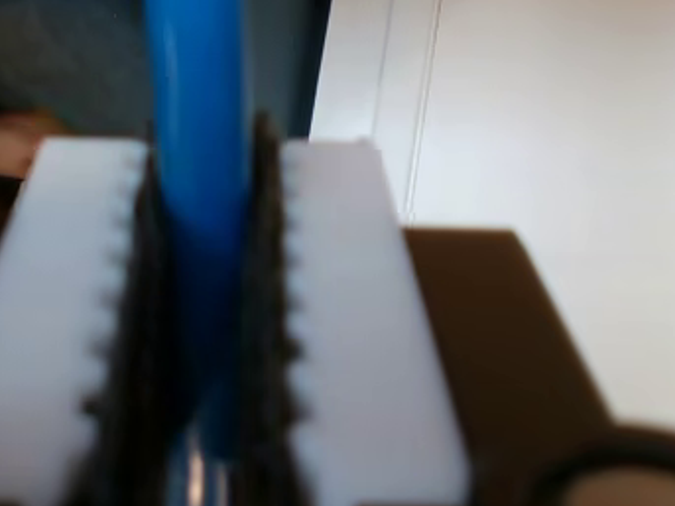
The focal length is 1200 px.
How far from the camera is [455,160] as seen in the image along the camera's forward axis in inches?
73.05

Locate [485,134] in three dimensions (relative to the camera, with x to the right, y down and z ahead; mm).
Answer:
(226, -182, 1856)

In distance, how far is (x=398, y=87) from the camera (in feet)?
6.263

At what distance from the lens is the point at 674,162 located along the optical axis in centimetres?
178.6

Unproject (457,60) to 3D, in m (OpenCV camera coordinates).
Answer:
(0.189, -0.305, 1.901)

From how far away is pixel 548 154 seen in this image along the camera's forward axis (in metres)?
1.827

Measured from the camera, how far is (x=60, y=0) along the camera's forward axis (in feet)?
3.635

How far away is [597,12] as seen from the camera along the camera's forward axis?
1.868 metres

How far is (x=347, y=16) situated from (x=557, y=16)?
33.5 cm

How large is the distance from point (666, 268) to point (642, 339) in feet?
0.352

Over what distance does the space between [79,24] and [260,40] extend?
0.500m

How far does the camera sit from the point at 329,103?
6.324 ft

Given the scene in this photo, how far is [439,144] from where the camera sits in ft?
6.129

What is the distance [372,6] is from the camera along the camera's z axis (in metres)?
1.958

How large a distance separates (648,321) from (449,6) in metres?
0.583

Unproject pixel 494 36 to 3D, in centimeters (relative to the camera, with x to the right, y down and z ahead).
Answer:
(24.7, -34.1, 189.6)
